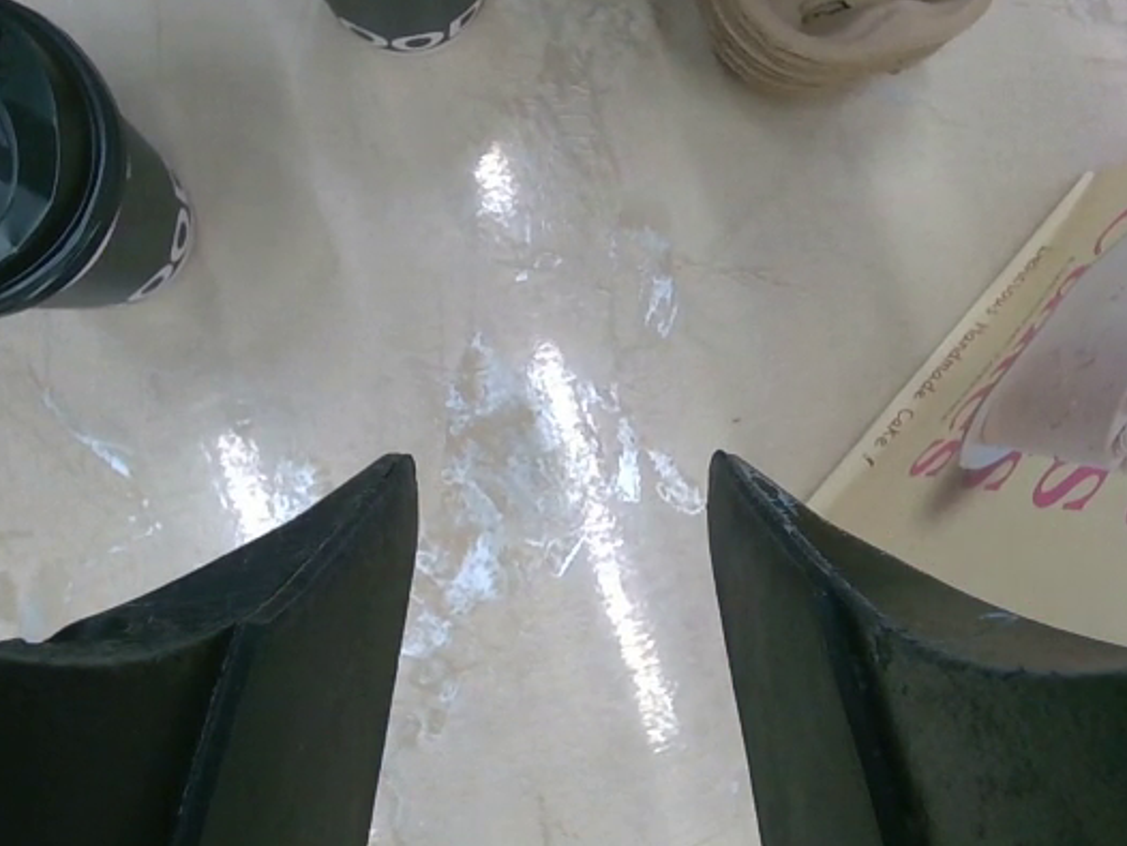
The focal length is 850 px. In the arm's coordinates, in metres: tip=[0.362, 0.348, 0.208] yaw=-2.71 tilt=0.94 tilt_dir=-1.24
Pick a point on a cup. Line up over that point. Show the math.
Cup: at (18, 198)
Going straight down, the gripper lands at: (504, 443)
Error right in the image ≈ -0.129 m
Error up in the image ≈ 0.065 m
Image right, in the arm's axes = (cos(yaw), sin(yaw)) = (cos(-2.71), sin(-2.71)) = (-0.908, -0.418)
Image up, in the arm's axes = (-sin(yaw), cos(yaw)) = (0.418, -0.908)
Move = error right * image right + error up * image up = -0.129 * (-0.908, -0.418) + 0.065 * (0.418, -0.908) = (0.144, -0.005) m
Target = tip + move = (0.362, 0.348) + (0.144, -0.005) = (0.506, 0.343) m
Length of the move = sqrt(0.144^2 + (-0.005)^2) = 0.144 m
Lined up already (within 0.02 m)? 0.144 >= 0.02, so no
